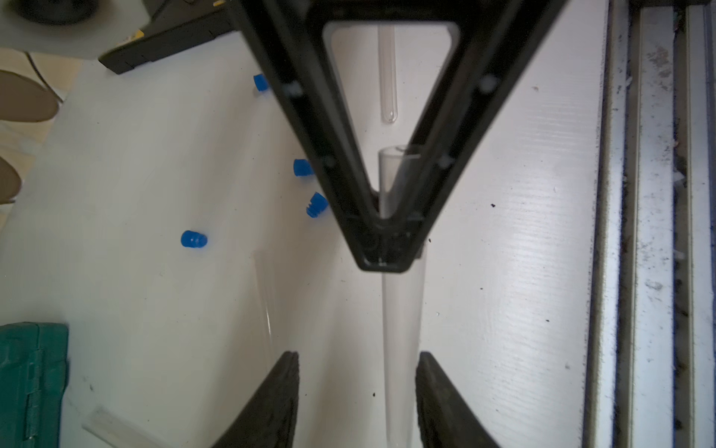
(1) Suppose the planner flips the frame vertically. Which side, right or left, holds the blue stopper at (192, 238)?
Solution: left
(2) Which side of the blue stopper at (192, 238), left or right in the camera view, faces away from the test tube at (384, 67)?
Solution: left
